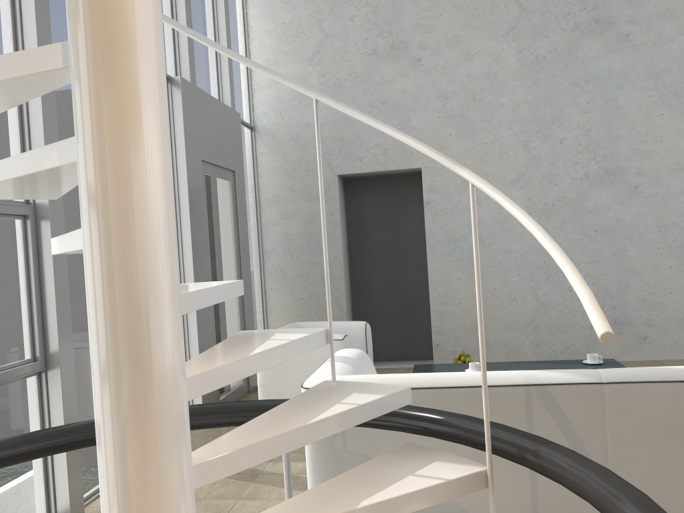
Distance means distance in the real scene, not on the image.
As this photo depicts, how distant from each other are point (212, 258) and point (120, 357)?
12.6 ft

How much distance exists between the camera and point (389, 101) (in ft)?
20.6

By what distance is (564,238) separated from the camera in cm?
600

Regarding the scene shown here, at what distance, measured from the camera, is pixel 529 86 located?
19.8 feet

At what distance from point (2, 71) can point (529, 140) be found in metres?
5.43

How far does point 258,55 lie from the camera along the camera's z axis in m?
6.51

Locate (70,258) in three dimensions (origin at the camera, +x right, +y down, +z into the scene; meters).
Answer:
(-1.49, 0.01, 3.25)

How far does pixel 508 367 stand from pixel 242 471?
195 cm

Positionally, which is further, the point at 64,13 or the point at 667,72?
the point at 667,72

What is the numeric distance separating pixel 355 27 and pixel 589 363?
419cm

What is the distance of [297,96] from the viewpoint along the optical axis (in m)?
6.44

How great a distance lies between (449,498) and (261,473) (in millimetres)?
2025

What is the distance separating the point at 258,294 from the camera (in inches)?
254

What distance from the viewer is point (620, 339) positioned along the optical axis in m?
5.93

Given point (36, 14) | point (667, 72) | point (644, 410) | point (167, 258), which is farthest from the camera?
point (667, 72)

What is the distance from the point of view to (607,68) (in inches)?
232

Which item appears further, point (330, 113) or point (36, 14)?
point (330, 113)

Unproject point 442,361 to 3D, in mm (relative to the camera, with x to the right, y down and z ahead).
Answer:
(1058, 1107, 6233)

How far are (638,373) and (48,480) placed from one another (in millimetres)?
2807

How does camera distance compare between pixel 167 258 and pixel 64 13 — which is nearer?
pixel 167 258

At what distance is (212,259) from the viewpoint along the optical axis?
502 cm

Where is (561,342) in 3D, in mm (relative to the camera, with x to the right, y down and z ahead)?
(2232, 873, 6025)

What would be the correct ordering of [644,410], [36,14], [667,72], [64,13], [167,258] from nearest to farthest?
[167,258]
[644,410]
[36,14]
[64,13]
[667,72]
